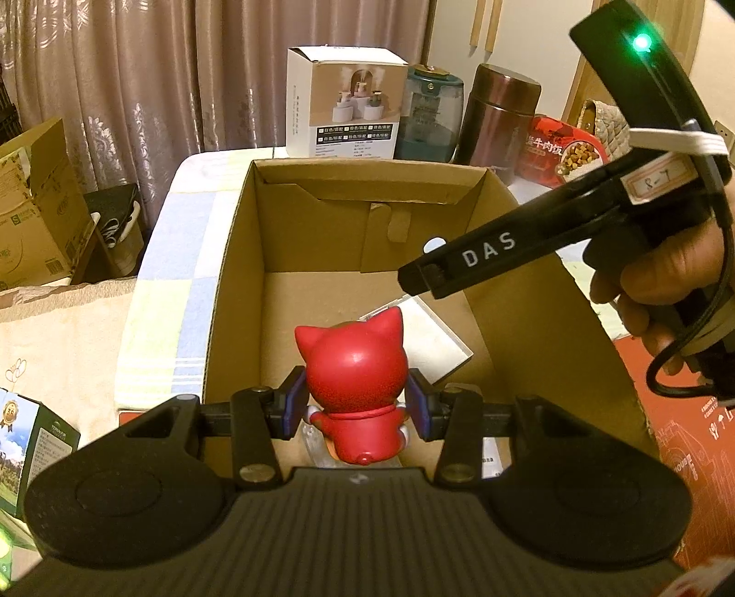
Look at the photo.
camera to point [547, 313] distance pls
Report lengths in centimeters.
Around 21.9 centimeters
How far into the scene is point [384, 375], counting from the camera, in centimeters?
Around 13.0 centimeters
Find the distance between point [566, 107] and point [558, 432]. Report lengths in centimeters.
Around 76.8 centimeters
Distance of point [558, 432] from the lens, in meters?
Around 0.075 meters
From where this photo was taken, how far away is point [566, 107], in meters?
Around 0.566 meters
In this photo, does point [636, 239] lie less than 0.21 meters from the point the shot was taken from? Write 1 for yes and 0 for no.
1
